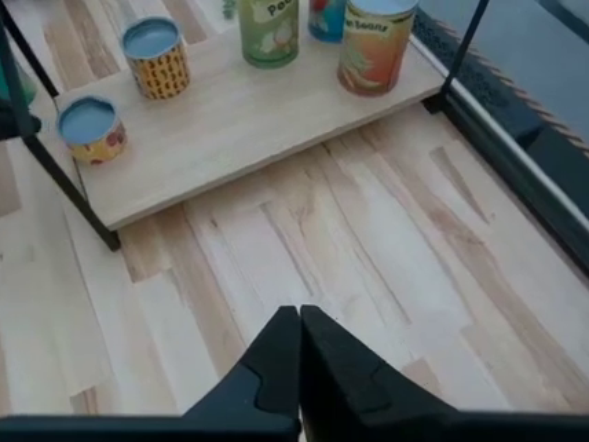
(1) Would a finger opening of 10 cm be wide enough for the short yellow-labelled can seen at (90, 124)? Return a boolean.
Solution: true
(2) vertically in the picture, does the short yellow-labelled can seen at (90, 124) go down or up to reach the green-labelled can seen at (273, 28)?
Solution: up
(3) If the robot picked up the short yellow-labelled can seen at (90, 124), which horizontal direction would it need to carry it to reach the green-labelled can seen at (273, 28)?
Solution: right
